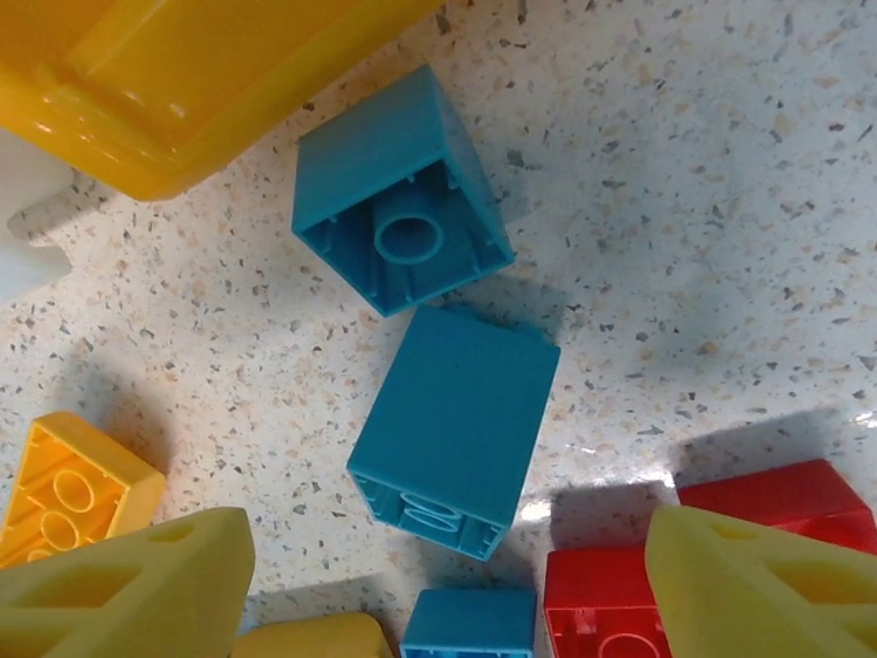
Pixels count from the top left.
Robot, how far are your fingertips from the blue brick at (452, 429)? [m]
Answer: 0.019
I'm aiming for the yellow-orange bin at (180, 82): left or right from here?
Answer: left
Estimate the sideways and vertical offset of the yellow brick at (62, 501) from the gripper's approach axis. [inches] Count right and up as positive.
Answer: [-4.1, -1.3]
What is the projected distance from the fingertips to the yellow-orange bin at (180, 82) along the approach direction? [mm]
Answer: 24
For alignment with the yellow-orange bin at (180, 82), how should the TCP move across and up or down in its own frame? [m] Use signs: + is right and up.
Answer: [-0.043, 0.071]
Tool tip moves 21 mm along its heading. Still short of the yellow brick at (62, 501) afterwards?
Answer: Yes.
